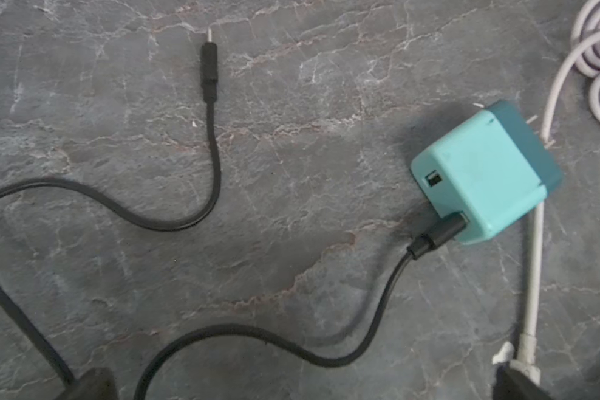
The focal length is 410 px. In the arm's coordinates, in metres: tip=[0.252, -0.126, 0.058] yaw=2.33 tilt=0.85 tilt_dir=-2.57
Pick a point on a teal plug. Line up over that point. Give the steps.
Teal plug: pixel (488, 173)
Going straight down, the gripper lands at: (268, 364)
Gap right in the image ≈ 0.082 m
Gap up in the image ≈ 0.063 m
Image right, in the arm's axes = (cos(yaw), sin(yaw)) = (cos(2.33), sin(2.33)) = (-0.688, 0.725)
Image up, in the arm's axes = (-sin(yaw), cos(yaw)) = (-0.725, -0.688)
Move = gap right · image right + gap up · image up = 0.082 · (-0.688, 0.725) + 0.063 · (-0.725, -0.688) = (-0.102, 0.016) m
Goal = tip + move = (0.252, -0.126) + (-0.102, 0.016) = (0.150, -0.110) m
Distance to move = √((-0.102)² + 0.016²) = 0.103 m
Lined up already (within 0.02 m)? 0.103 ≥ 0.02, so no
